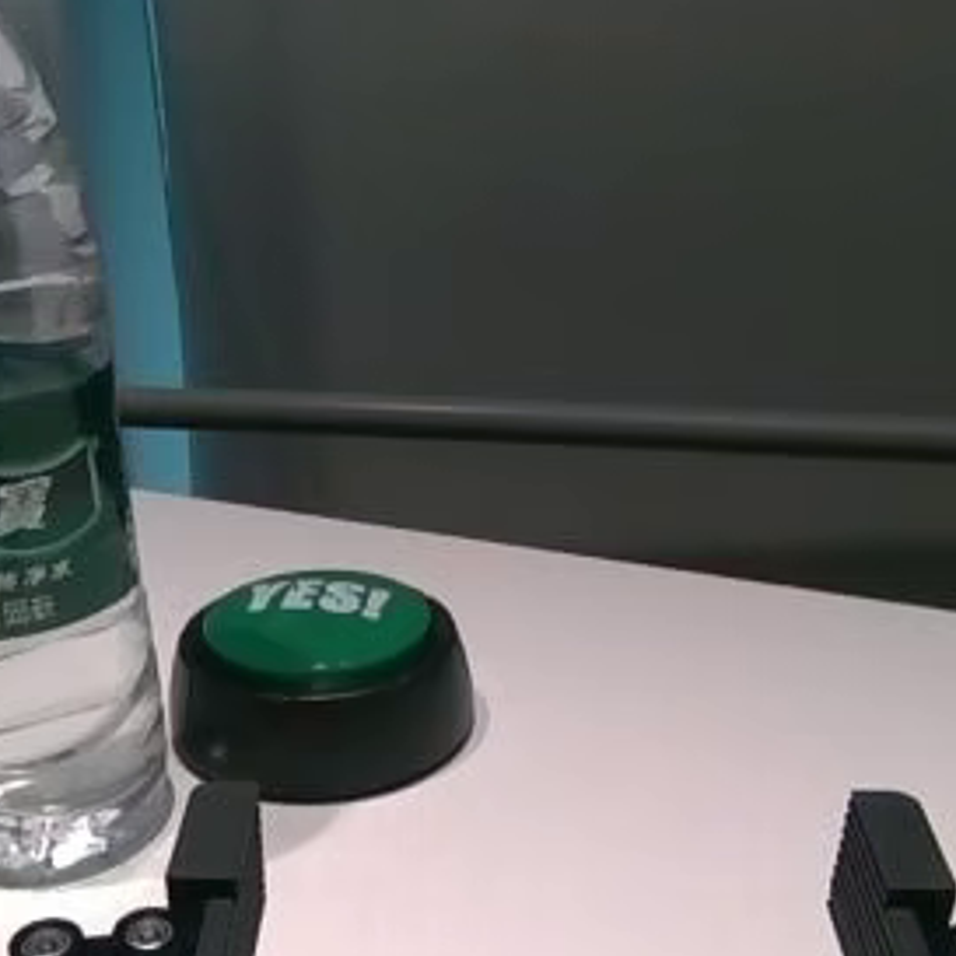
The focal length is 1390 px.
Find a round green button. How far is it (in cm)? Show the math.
Pixel: (292, 625)
Edge pixels: (204, 630), (428, 630)
Apparent size = 428 - 204 = 224 px
Physical size ≈ 6.1 cm
Depth = focal length × physical size / apparent size = 1390 × 6.1 / 224 = 37.9 cm
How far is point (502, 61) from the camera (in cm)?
88.7
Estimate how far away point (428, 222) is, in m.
0.95
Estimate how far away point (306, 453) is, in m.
1.05
